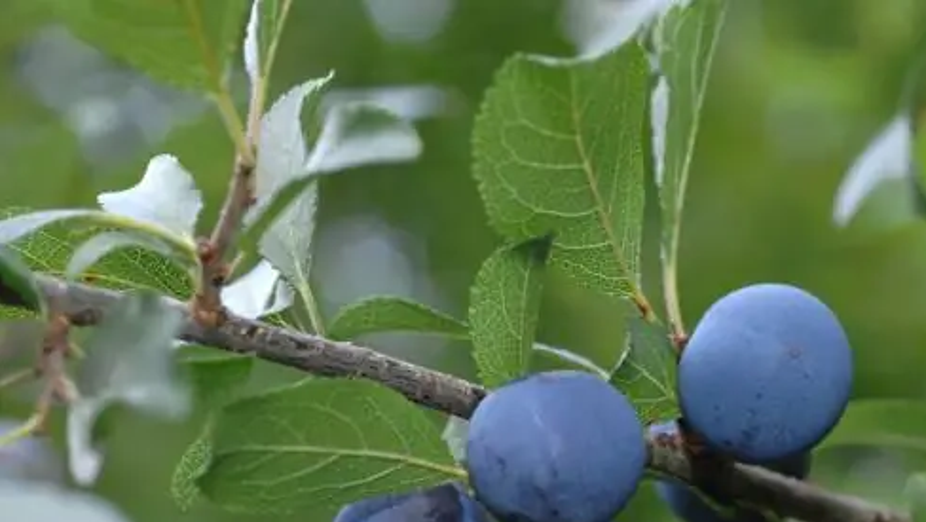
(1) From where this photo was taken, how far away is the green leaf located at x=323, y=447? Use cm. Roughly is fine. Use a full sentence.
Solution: The z-distance from the camera to the green leaf located at x=323, y=447 is 19 centimeters.
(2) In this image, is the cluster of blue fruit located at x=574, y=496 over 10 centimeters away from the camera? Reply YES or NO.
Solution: YES
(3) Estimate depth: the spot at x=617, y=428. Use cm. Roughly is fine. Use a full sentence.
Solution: From the viewpoint of this photo, the spot at x=617, y=428 is 19 centimeters away.
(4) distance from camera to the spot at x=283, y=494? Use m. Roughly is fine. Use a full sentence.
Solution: The camera is separated from the spot at x=283, y=494 by 0.19 meters.
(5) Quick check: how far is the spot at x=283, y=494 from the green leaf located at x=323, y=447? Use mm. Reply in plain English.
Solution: Straight-line distance, the spot at x=283, y=494 to the green leaf located at x=323, y=447: 6 millimeters.
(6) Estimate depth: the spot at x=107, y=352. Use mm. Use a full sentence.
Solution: The spot at x=107, y=352 appears at a camera distance of 173 millimeters.
